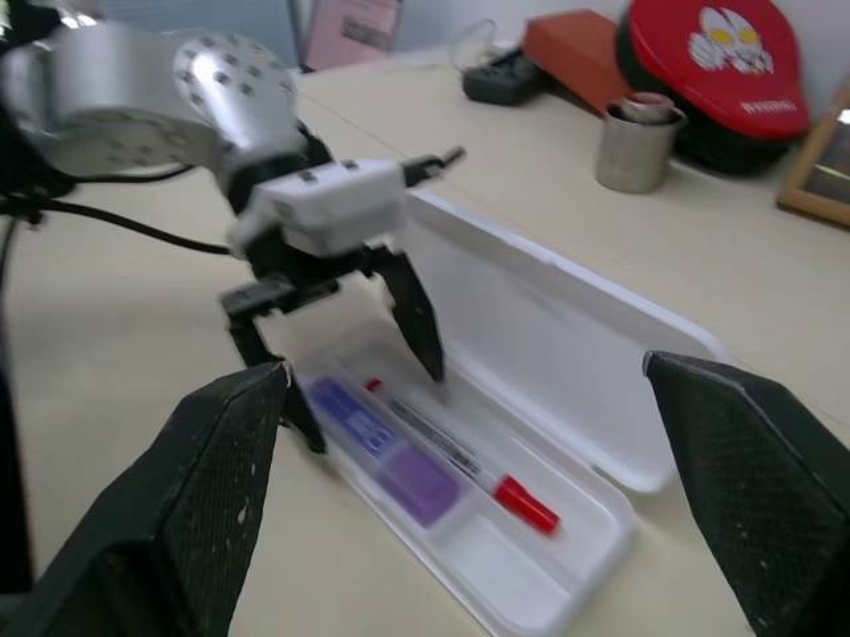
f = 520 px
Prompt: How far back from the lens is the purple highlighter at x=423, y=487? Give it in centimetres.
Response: Roughly 27.0 cm

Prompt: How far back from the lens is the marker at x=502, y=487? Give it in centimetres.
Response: Roughly 26.7 cm

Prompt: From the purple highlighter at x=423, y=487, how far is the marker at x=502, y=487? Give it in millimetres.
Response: Roughly 41 mm

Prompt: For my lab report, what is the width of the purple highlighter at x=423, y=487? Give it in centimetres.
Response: Roughly 2.8 cm

